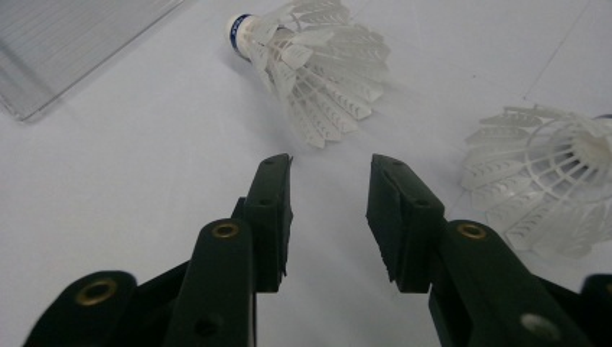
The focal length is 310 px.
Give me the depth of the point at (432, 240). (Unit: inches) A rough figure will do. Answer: approx. 3 inches
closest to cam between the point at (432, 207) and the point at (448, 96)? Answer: the point at (432, 207)
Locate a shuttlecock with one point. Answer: (318, 68)
